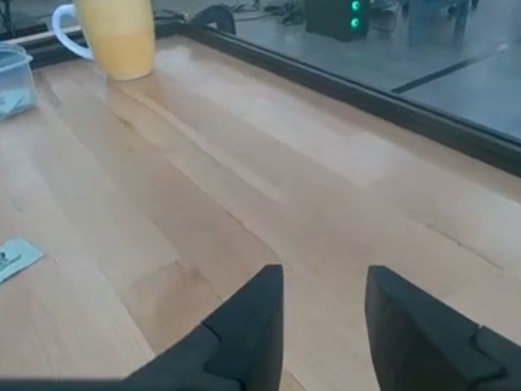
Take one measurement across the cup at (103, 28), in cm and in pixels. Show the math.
True span: about 11.9 cm
Edge pixels: (52, 28), (153, 28)
Apparent span = 153 - 52 = 101 px
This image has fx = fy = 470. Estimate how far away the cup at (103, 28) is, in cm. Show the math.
Distance = focal length * true span / apparent span = 470 * 11.9 / 101 = 55.4 cm
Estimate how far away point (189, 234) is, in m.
0.325
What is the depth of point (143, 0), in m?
0.536
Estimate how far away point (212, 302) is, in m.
0.272
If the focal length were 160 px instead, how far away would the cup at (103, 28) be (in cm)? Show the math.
Distance = focal length * true span / apparent span = 160 * 11.9 / 101 = 18.9 cm
